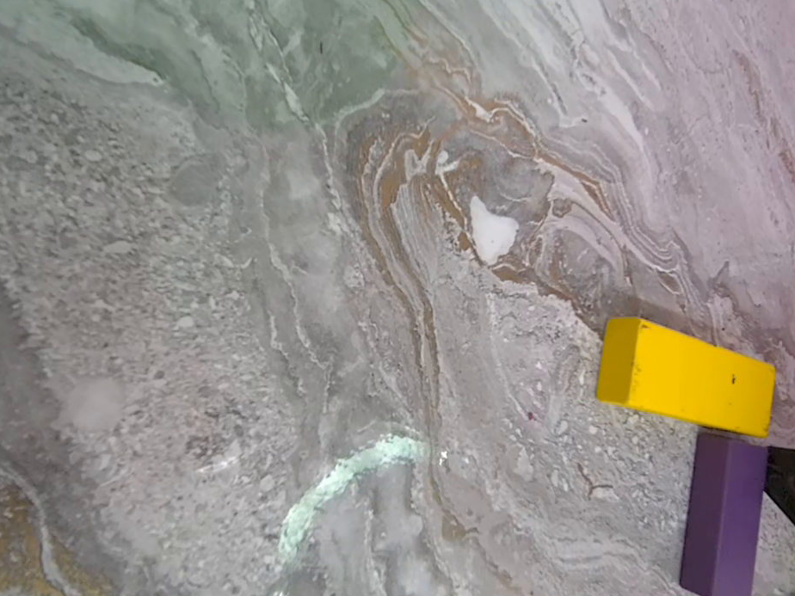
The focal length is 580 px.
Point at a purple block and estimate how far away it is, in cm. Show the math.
Pixel: (727, 474)
Edge pixels: (688, 513), (759, 521)
Size in the image = sqrt((759 - 688)^2 + (521 - 513)^2) = 71 px
True size ≈ 3.0 cm
Depth = focal length * true size / size in the image = 580 * 3.0 / 71 = 24.5 cm
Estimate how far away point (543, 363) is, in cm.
20.4
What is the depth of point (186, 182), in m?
0.144
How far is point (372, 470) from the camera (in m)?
0.170
